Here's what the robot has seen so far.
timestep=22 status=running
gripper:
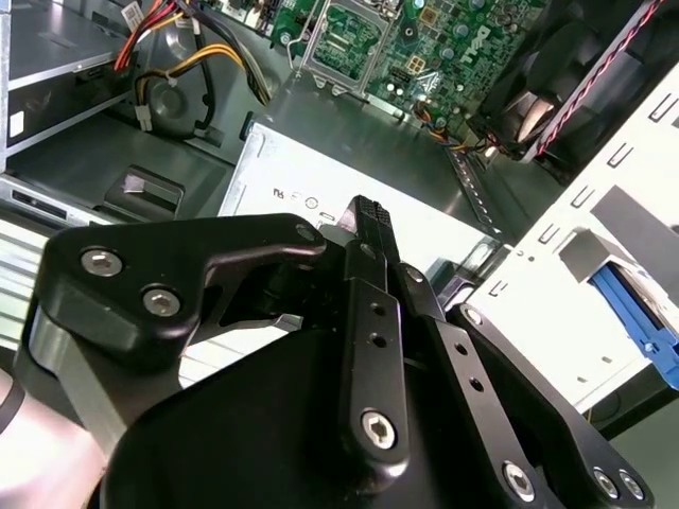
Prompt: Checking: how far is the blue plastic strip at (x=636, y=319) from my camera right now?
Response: The blue plastic strip at (x=636, y=319) sits about 31.6 centimeters away.

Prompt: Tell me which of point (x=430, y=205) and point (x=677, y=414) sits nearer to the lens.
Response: Should be point (x=430, y=205).

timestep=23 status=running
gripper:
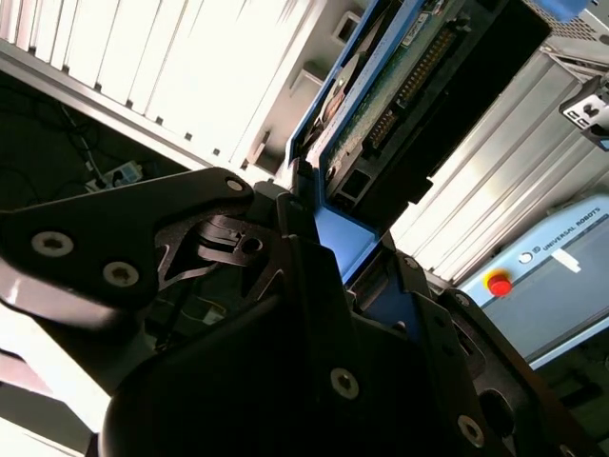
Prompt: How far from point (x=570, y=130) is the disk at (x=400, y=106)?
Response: 45.3 centimeters

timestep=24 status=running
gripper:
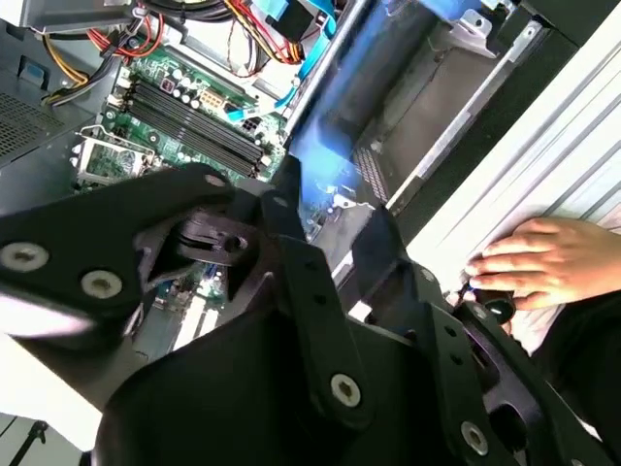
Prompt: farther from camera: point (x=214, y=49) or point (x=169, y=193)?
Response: point (x=214, y=49)

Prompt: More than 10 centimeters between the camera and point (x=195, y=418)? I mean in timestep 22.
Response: No.

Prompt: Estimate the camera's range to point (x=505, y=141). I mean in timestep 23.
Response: Around 46.4 centimeters.

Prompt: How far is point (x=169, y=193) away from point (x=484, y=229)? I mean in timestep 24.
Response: Somewhere around 42.5 centimeters.

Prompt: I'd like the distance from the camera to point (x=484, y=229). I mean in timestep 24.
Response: Estimated at 44.4 centimeters.

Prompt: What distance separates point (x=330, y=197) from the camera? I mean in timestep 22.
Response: I'd estimate 21.1 centimeters.

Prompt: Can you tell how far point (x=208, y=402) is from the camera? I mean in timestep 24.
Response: Around 6.1 centimeters.

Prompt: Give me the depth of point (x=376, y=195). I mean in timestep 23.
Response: Depth: 13.1 centimeters.

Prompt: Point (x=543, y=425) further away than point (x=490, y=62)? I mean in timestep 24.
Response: No.

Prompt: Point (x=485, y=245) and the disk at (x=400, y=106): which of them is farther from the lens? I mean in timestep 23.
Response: Point (x=485, y=245) is the farther one.

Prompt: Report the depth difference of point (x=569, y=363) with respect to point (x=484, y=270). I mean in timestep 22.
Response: 26.5 centimeters more distance.

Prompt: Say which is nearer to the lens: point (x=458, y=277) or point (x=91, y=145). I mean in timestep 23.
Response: Looks like point (x=458, y=277).

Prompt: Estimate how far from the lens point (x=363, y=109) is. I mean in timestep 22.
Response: 29.9 centimeters or so.

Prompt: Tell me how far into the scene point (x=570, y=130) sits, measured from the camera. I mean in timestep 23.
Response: Depth: 45.3 centimeters.

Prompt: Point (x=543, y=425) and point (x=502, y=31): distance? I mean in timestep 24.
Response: I get 18.2 centimeters.

